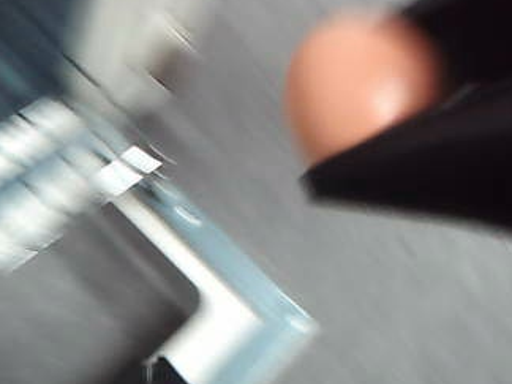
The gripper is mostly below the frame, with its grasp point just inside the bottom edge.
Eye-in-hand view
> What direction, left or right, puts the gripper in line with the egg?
Right
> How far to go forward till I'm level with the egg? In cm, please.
4.6 centimetres
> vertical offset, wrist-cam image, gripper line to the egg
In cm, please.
4.5 centimetres up
